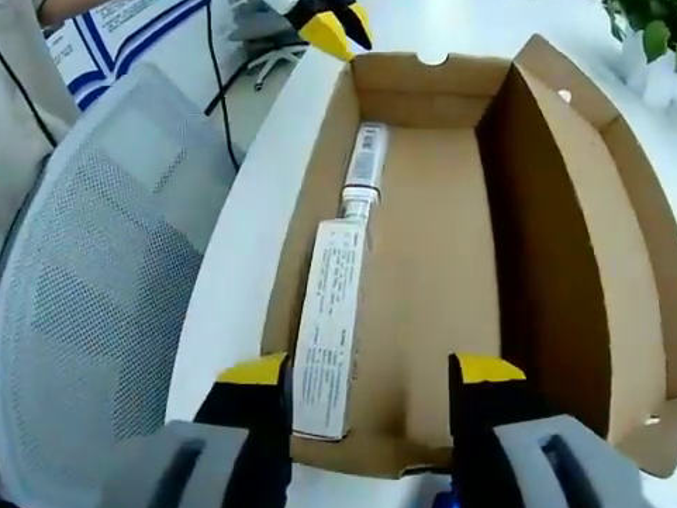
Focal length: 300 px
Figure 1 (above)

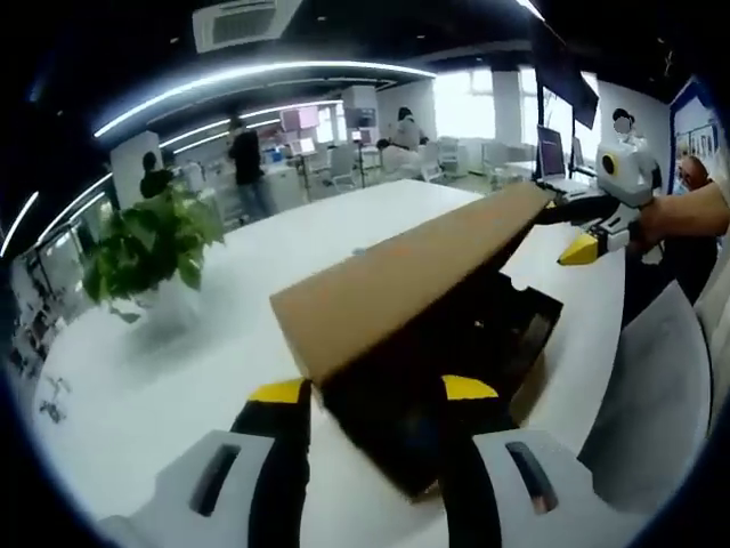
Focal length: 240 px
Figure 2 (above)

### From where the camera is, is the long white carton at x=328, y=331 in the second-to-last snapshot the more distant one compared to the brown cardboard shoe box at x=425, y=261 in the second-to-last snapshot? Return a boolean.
False

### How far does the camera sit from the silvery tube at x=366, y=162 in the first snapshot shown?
9.2 inches.

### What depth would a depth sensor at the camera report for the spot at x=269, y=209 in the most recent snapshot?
Maybe 105.1 inches.

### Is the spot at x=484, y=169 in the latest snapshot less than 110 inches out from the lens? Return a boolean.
False

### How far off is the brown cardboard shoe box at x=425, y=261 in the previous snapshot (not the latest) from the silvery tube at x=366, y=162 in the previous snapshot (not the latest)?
~3.7 inches

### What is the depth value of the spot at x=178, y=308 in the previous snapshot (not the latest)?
Maybe 10.6 inches.

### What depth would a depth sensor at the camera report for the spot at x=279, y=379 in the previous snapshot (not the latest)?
The depth is 3.7 inches.

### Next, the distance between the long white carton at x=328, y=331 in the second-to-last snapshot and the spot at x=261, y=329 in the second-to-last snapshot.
Estimated: 3.7 inches.

